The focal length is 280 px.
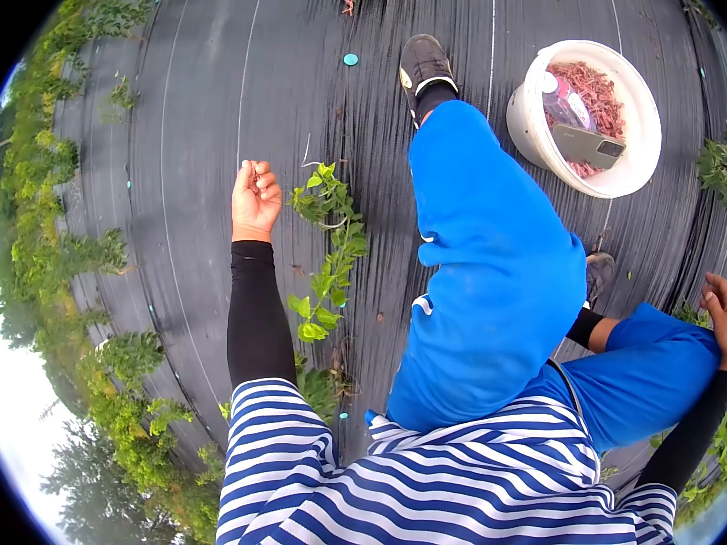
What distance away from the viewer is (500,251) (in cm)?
15.7

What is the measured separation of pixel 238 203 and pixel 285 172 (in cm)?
26.3

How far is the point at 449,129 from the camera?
0.242m

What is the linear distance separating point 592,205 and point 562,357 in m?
0.438

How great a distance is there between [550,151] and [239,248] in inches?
18.54

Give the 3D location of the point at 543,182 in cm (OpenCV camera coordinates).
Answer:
(38.7, -19.8, 49.0)

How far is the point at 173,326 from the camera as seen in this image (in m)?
1.044

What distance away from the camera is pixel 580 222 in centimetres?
48.3

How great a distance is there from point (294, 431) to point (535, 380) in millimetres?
328

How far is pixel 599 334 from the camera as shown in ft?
1.286

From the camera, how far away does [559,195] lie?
1.586 feet

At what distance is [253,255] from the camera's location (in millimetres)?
391

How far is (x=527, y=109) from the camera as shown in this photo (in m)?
0.285

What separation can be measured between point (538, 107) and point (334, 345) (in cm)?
75.5

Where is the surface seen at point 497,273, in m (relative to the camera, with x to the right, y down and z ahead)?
(0.081, 0.001, 0.156)

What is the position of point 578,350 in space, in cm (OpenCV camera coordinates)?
(59.6, 21.7, 58.6)

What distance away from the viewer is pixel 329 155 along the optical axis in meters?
0.573

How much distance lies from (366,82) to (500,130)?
0.295 meters
